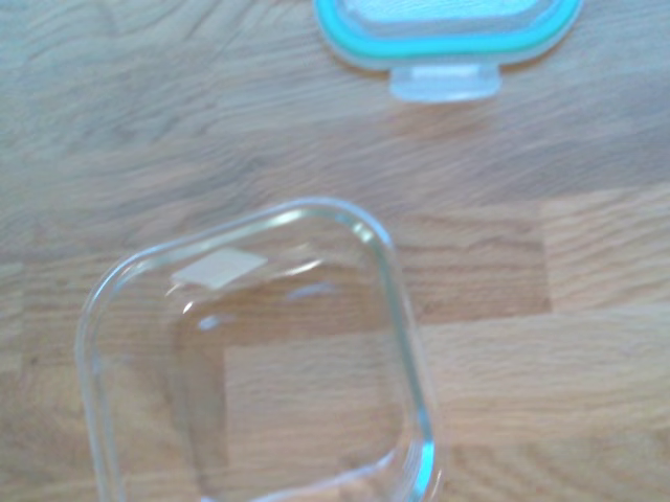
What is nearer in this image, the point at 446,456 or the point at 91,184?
the point at 446,456

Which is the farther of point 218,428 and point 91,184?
point 91,184

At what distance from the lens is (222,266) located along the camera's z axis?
0.30 metres

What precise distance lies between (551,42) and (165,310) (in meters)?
0.22

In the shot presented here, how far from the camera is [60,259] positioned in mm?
310

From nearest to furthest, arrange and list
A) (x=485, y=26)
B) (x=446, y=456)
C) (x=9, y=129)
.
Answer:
(x=446, y=456) < (x=485, y=26) < (x=9, y=129)

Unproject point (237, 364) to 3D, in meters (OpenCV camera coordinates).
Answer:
(-0.050, 0.051, 0.293)

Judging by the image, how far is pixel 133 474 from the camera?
0.955 ft

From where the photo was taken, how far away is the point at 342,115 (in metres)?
0.30

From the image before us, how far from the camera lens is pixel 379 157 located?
0.30 meters

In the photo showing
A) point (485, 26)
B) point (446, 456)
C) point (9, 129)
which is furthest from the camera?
point (9, 129)

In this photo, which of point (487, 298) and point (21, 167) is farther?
point (21, 167)

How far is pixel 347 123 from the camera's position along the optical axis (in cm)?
30.3

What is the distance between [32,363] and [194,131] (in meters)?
0.14

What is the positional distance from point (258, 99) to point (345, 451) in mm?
173

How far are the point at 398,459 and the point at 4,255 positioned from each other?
0.21 metres

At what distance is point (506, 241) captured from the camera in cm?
28.7

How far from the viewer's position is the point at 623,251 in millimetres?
280

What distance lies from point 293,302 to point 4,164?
0.17 metres

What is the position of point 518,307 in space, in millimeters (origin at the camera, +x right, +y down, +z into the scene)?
(78, 24, 282)

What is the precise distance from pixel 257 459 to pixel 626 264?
18.6cm

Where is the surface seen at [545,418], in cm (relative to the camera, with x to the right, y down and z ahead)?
(8.7, 7.1, 27.3)

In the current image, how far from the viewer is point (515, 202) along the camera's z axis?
289 mm
